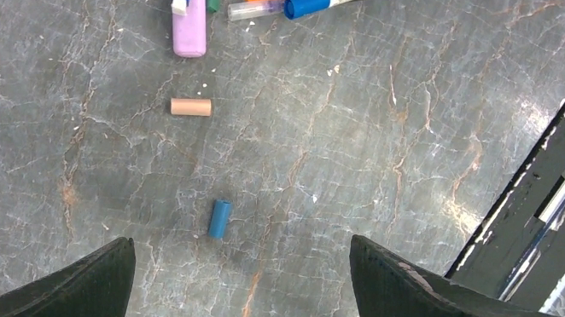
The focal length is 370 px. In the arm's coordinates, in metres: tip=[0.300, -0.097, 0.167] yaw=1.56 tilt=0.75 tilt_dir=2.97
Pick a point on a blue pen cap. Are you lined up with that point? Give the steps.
Blue pen cap: at (223, 205)
Spot straight below the gripper: (214, 192)
Gap right in the picture ≈ 0.006 m
Gap up in the picture ≈ -0.010 m
Picture right, in the arm's axes = (cos(yaw), sin(yaw)) = (cos(1.56), sin(1.56)) = (0.011, 1.000)
Picture up, in the arm's axes = (-sin(yaw), cos(yaw)) = (-1.000, 0.011)
Move = gap right · picture right + gap up · picture up = 0.006 · (0.011, 1.000) + (-0.010) · (-1.000, 0.011) = (0.010, 0.006) m
Target = tip + move = (0.300, -0.097) + (0.010, 0.006) = (0.310, -0.091) m
Length of the move = √(0.010² + 0.006²) = 0.012 m
Lined up (within 0.02 m)? 0.012 < 0.02, so yes
